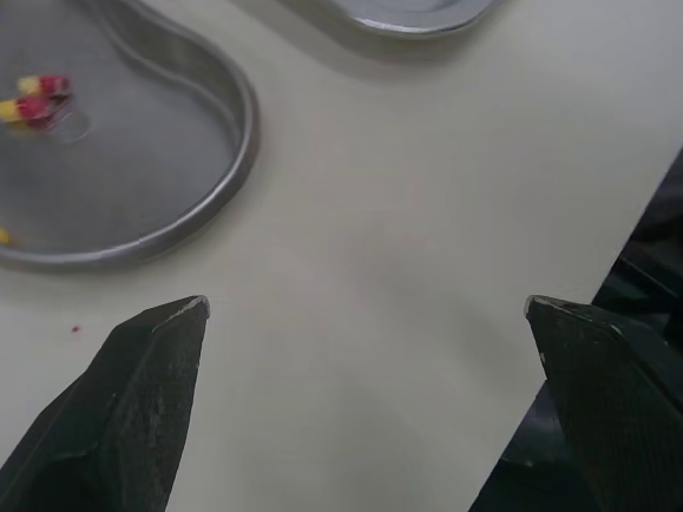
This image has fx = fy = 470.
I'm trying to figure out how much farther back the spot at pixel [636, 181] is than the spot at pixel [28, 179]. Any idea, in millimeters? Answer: About 45mm
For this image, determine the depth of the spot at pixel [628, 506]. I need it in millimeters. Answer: About 67mm
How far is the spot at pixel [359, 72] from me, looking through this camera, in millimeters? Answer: About 212mm
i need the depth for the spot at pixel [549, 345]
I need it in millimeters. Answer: About 93mm
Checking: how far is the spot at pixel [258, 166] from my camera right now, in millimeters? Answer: About 186mm
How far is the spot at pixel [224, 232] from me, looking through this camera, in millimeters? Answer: About 173mm
